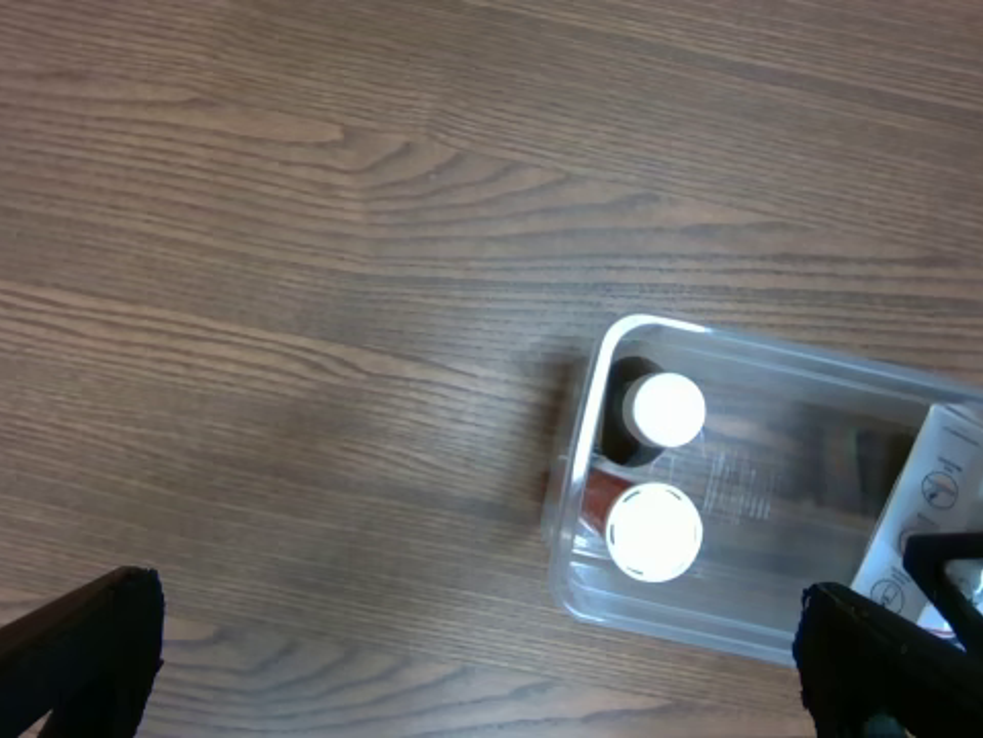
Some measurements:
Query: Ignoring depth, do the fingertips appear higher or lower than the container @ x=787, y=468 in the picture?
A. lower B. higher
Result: A.
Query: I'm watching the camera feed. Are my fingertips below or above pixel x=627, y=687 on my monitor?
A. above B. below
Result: A.
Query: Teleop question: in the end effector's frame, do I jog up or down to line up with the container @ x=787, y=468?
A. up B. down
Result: B.
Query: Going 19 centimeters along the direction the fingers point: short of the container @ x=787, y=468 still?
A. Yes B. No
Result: A.
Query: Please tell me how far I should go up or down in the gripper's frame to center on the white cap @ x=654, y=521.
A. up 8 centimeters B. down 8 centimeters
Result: B.
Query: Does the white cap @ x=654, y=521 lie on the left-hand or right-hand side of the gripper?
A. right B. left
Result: A.
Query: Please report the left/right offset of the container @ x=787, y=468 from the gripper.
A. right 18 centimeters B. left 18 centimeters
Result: A.
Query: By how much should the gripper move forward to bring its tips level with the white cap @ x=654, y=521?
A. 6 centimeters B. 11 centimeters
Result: B.
